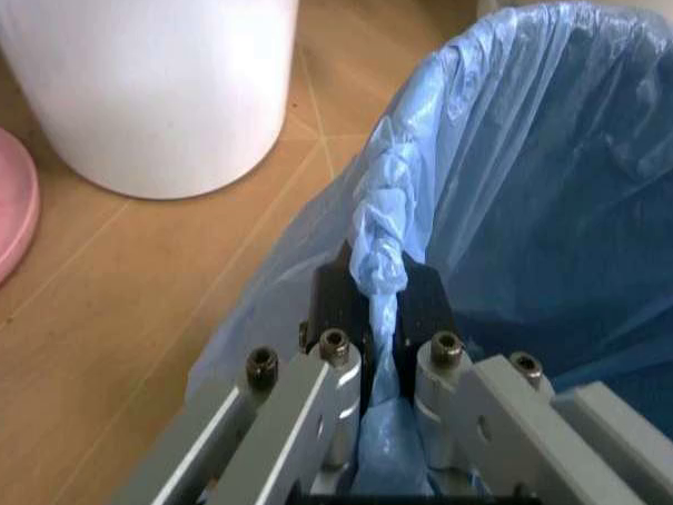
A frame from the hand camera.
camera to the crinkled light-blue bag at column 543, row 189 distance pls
Close to 19.0 cm.

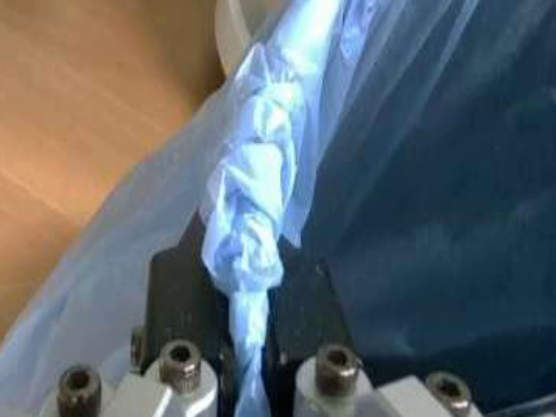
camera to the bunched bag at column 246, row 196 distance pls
Close to 9.7 cm.

